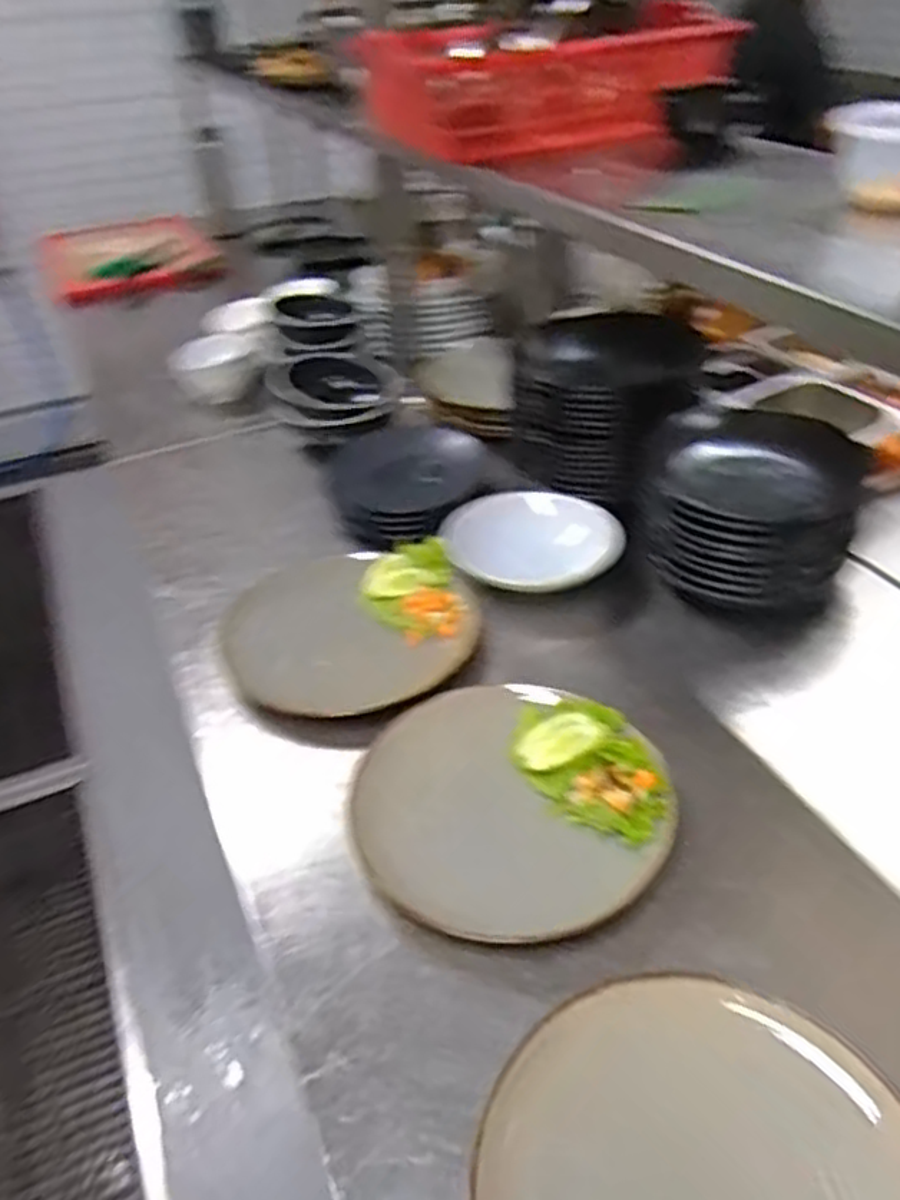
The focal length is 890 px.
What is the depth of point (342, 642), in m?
0.910
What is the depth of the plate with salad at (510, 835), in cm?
74.1
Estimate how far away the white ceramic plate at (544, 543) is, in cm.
102.7
